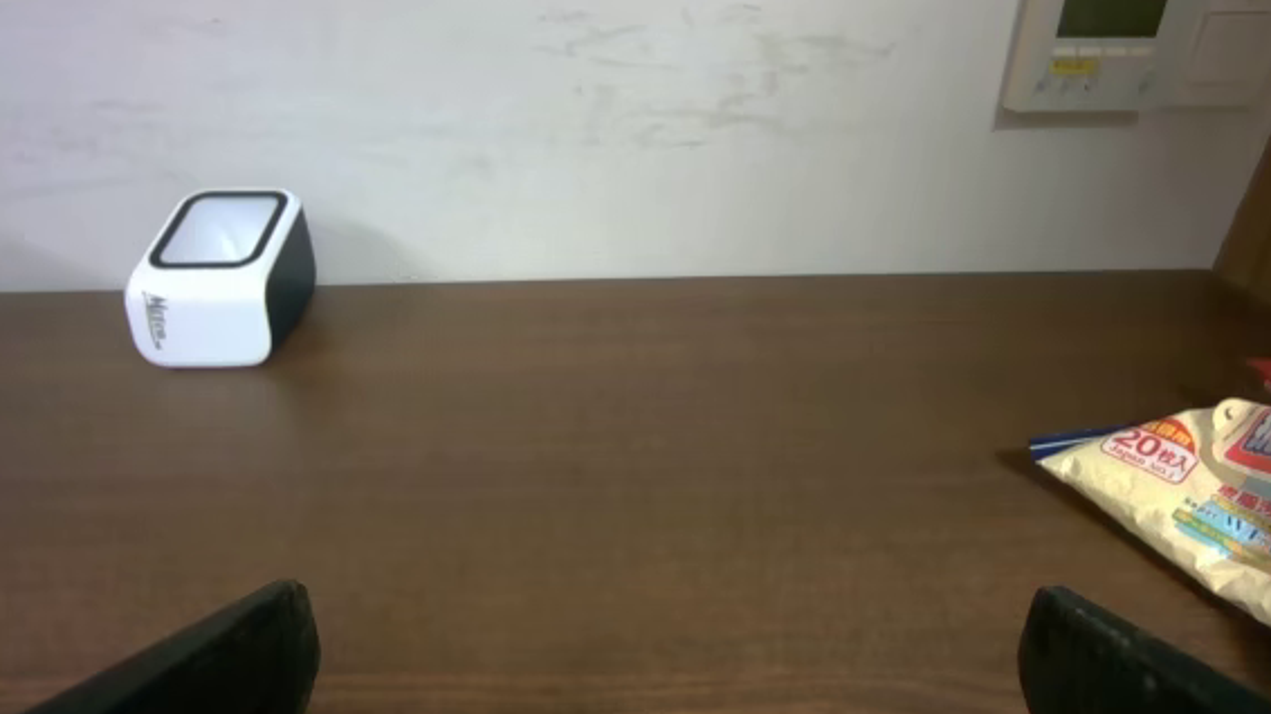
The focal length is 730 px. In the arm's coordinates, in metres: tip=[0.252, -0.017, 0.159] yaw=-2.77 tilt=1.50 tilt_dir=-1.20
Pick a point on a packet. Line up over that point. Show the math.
Packet: pixel (1242, 483)
Going straight down, the gripper lands: below the picture
Error right in the picture ~ 0.264 m
Error up in the picture ~ 0.196 m
Picture right, in the arm's axes = (cos(yaw), sin(yaw)) = (cos(-2.77), sin(-2.77)) = (-0.932, -0.363)
Picture up, in the arm's axes = (-sin(yaw), cos(yaw)) = (0.363, -0.932)
Move = error right * picture right + error up * picture up = 0.264 * (-0.932, -0.363) + 0.196 * (0.363, -0.932) = (-0.175, -0.279) m
New position = tip + move = (0.252, -0.017) + (-0.175, -0.279) = (0.077, -0.296) m
Distance to move = sqrt((-0.175)**2 + (-0.279)**2) = 0.329 m
Lined up before moving (within 0.02 m)? 0.329 >= 0.02, so no
